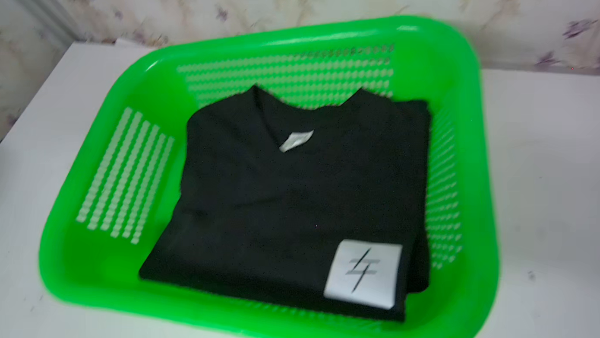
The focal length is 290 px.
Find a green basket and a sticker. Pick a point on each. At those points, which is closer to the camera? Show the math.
Green basket: at (404, 57), depth ~ 27.2 cm
Sticker: at (361, 281), depth ~ 20.6 cm
Depths: 20.6 < 27.2
Closer to the camera: sticker
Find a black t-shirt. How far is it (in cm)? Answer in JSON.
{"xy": [272, 210], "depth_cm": 29.5}
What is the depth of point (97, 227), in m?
0.300
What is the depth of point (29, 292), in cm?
37.4
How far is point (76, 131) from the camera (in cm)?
47.7
